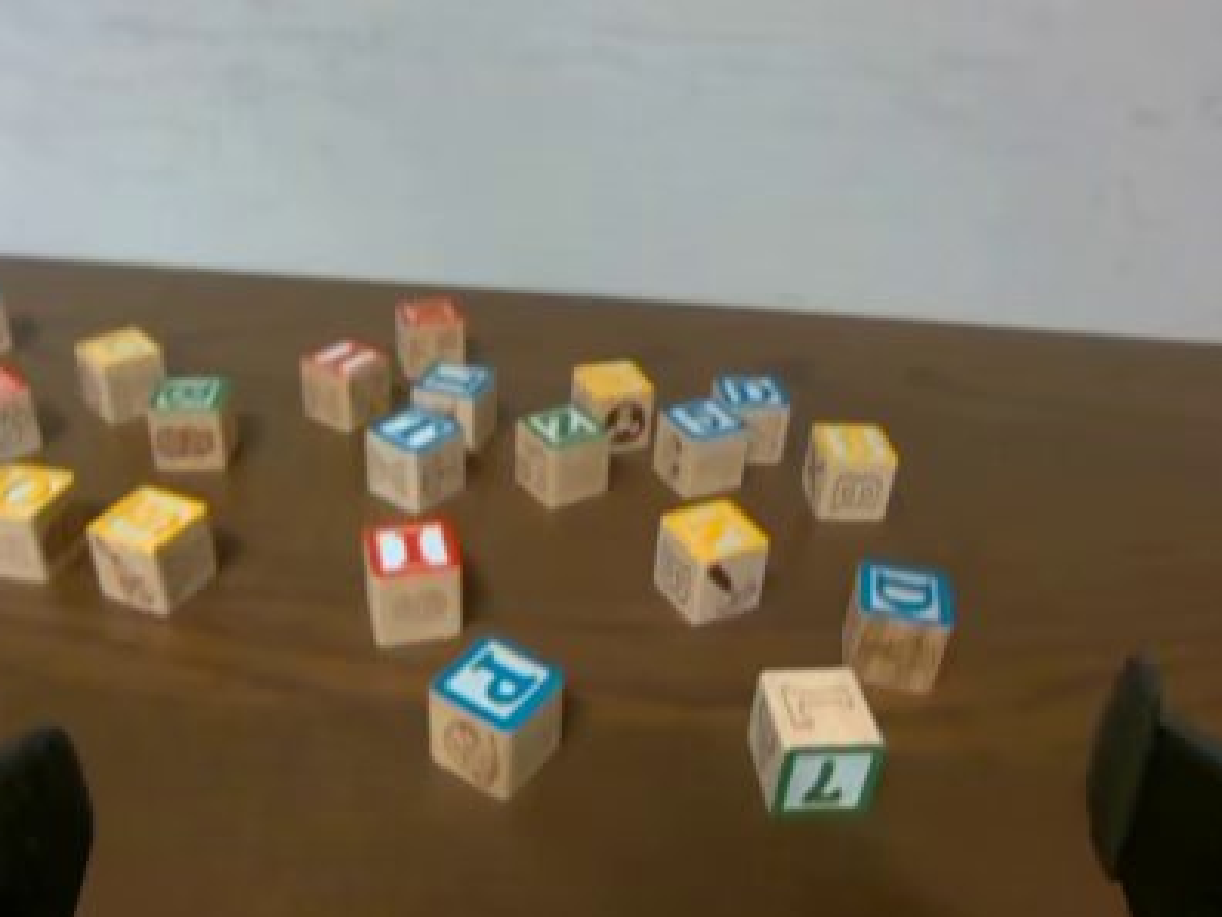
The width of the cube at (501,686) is forty-one millimetres.
